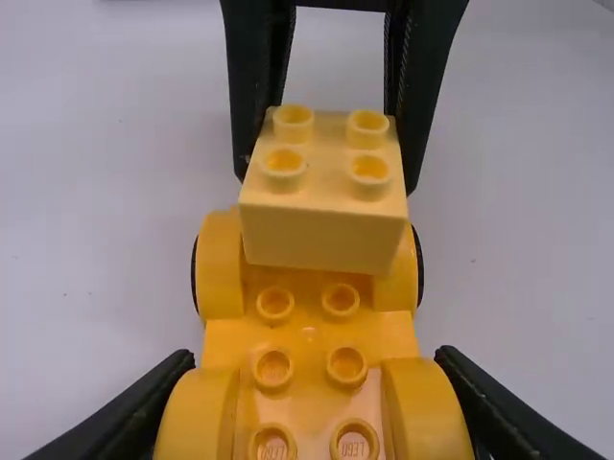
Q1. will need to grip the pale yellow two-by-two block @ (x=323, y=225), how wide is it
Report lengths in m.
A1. 0.032 m

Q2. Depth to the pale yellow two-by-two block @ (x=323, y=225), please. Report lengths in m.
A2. 0.075 m

